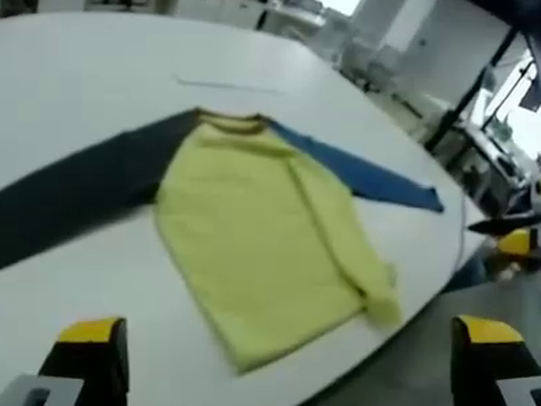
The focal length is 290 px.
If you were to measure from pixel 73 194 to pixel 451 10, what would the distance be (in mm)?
5564

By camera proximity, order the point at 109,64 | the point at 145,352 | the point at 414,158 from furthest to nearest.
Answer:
1. the point at 414,158
2. the point at 109,64
3. the point at 145,352

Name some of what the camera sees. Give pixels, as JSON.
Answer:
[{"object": "white counter", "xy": [20, 100]}]

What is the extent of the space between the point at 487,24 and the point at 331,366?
5.262 metres

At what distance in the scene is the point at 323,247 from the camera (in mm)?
362

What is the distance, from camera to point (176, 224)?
11.79 inches

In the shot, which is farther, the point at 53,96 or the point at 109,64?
the point at 109,64

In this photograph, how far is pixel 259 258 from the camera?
0.313m

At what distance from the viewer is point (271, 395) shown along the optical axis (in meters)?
0.211

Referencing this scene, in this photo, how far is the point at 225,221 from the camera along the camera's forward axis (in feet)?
1.079

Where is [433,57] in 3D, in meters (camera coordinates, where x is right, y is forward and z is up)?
(2.750, 3.846, 2.505)

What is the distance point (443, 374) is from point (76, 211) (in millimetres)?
485

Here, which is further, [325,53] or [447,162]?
[325,53]

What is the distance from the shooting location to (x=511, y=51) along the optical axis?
2.729 m

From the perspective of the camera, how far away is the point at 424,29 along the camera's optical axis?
383.2 centimetres

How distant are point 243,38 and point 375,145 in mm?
655

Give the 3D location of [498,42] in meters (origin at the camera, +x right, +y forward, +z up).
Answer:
(3.515, 2.856, 2.533)

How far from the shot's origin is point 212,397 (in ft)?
0.637
